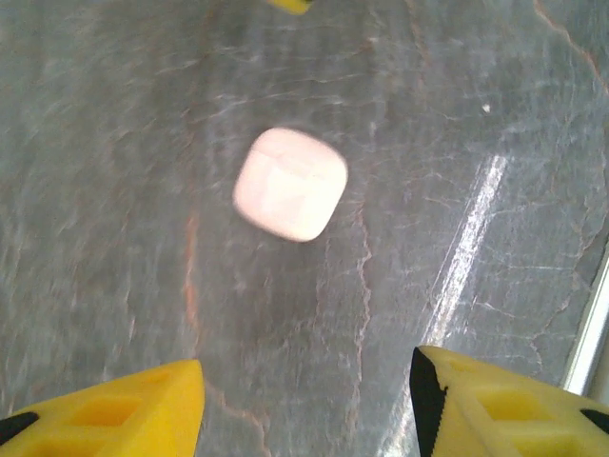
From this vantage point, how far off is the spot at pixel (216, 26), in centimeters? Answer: 18.4 centimeters
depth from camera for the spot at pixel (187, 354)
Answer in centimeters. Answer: 17.9 centimeters
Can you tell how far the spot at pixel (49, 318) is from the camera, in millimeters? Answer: 180 millimeters
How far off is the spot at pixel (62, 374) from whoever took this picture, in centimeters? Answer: 17.9 centimeters
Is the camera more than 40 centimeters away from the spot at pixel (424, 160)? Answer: No
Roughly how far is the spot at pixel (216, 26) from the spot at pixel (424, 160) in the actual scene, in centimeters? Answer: 12.2 centimeters
